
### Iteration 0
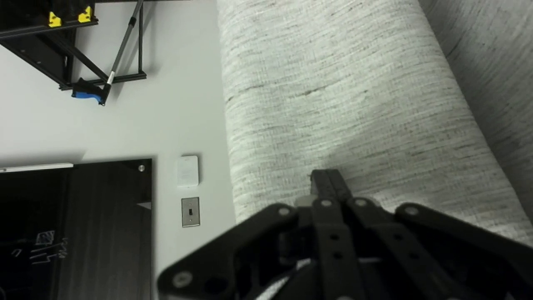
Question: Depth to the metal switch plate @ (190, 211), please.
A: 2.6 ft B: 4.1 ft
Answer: B

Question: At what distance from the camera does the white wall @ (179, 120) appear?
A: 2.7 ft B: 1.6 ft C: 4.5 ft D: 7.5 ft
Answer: C


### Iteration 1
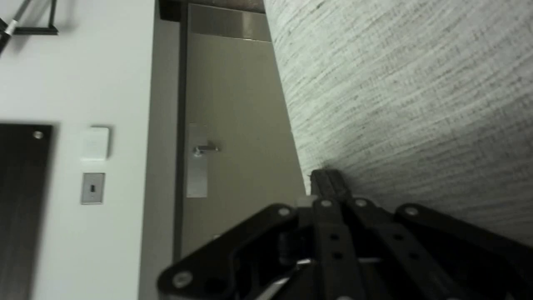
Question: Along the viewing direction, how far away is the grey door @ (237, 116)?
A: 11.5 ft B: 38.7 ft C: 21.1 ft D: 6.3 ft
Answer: D

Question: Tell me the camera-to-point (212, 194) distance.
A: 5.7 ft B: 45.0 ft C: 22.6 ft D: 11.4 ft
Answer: A

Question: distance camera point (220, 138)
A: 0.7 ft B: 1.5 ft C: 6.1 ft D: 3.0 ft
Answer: C


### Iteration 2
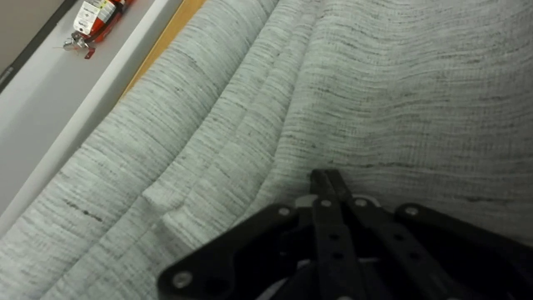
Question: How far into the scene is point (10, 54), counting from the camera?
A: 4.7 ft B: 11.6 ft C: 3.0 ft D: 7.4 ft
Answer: A

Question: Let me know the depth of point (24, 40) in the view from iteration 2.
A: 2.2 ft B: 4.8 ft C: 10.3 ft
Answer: B


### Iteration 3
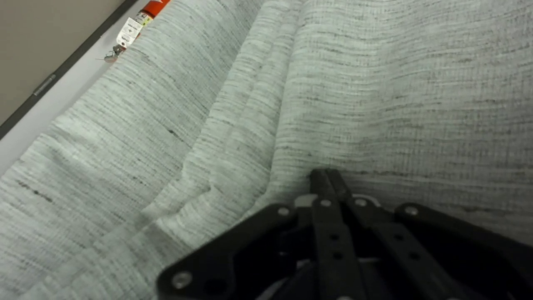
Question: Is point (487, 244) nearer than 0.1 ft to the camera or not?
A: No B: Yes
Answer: A

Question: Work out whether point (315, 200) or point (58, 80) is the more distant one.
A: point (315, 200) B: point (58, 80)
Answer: B

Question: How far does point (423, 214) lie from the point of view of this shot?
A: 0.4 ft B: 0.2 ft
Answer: A

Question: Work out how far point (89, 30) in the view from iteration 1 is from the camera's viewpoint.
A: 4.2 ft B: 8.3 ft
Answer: A

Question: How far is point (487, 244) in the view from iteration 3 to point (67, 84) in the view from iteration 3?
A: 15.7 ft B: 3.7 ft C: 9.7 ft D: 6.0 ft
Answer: D

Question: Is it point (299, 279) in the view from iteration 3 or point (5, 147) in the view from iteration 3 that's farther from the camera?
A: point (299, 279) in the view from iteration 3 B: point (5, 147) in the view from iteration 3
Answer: B

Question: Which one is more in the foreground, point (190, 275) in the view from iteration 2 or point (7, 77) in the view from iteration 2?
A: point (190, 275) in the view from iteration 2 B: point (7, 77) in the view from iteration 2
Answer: A

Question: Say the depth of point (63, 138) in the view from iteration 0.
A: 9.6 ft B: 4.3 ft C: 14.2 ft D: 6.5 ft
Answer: B

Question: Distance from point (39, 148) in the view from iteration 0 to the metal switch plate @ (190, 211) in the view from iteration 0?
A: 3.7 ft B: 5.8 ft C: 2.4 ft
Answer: C

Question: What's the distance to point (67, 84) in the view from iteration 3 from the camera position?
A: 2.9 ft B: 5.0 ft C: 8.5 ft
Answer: B

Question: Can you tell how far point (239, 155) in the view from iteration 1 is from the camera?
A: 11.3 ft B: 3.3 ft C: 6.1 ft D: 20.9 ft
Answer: C

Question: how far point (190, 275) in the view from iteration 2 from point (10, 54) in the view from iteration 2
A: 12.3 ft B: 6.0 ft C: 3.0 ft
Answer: B

